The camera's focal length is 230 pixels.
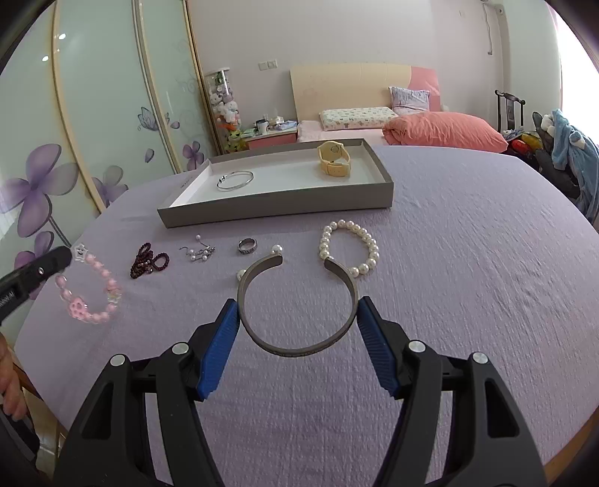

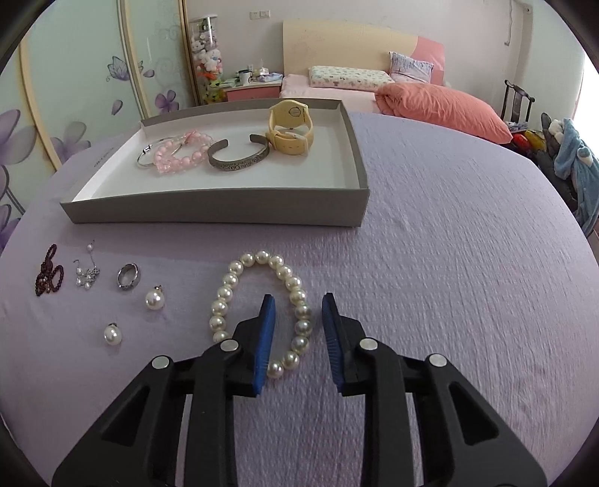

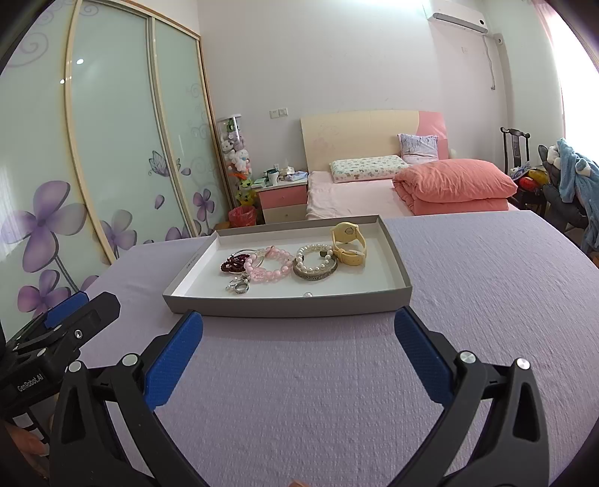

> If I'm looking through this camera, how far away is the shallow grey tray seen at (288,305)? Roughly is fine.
252 mm
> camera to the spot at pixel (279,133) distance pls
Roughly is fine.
2079 mm
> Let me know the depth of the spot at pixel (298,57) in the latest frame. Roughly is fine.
1691 mm
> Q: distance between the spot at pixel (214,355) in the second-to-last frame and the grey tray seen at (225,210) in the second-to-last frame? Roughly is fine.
108 mm
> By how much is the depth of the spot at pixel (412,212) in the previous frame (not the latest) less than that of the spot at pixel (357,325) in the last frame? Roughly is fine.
64 mm
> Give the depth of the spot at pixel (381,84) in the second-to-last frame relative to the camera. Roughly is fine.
1312 mm
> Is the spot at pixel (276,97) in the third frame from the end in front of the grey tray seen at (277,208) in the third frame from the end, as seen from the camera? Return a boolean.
False
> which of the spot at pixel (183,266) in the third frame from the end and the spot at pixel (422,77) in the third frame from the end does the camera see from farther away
The spot at pixel (422,77) in the third frame from the end
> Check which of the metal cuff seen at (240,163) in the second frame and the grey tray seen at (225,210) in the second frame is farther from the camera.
The metal cuff
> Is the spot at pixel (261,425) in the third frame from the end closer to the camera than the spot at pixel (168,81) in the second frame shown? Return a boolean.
True
